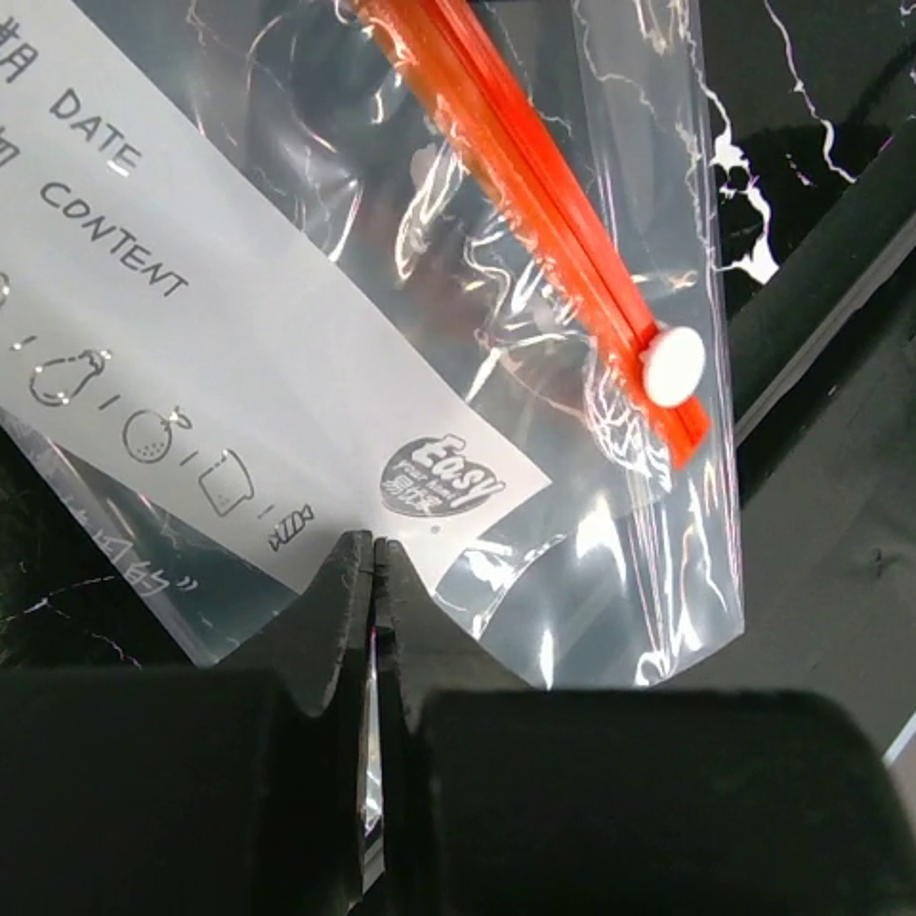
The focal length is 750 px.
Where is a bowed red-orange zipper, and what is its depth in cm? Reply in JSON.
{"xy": [434, 39], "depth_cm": 13.7}
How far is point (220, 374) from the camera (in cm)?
13.3
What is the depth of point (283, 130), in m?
0.131
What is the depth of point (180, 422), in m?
0.131
